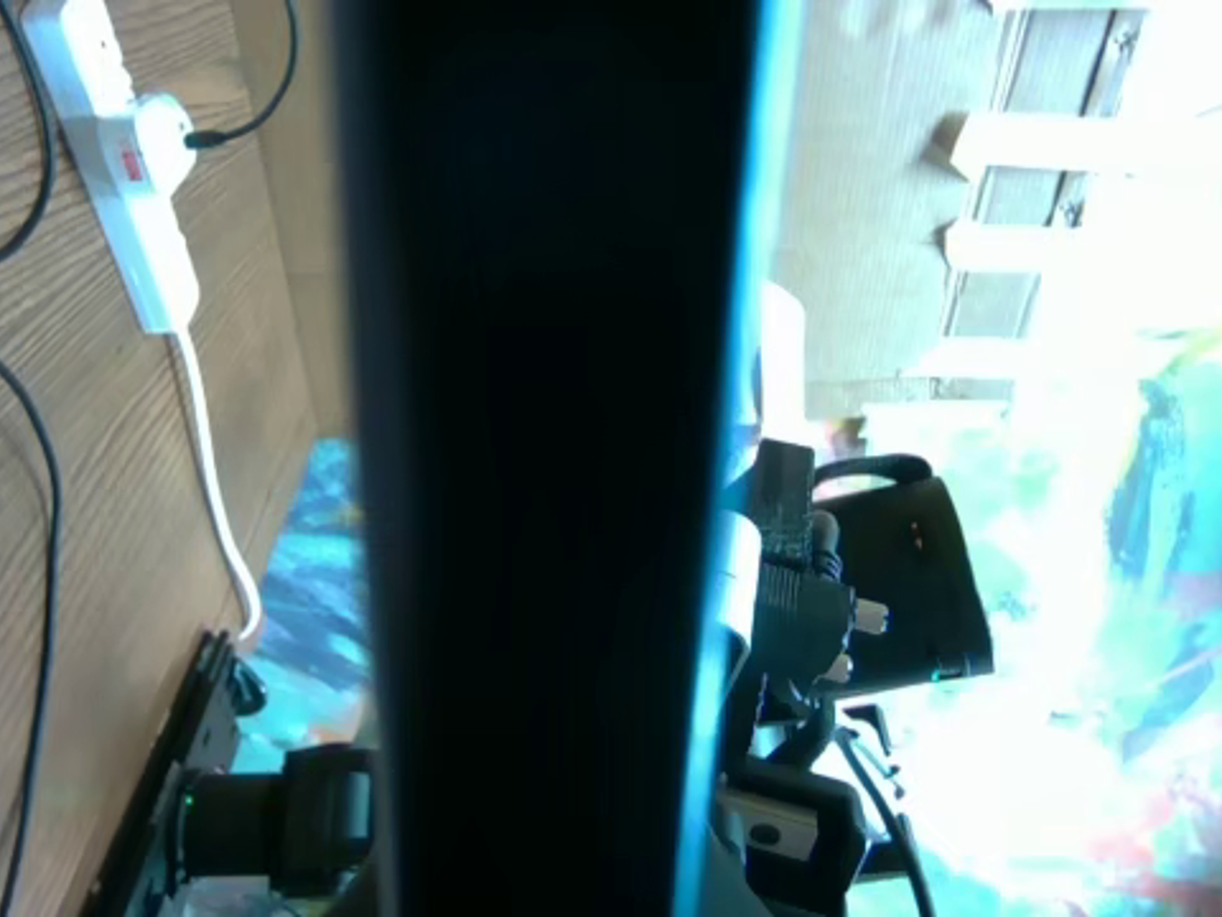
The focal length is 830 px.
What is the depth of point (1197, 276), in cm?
95.2
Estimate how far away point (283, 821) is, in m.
0.489
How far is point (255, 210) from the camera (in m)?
0.813
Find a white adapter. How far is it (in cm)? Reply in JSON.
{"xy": [131, 128], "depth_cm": 47.1}
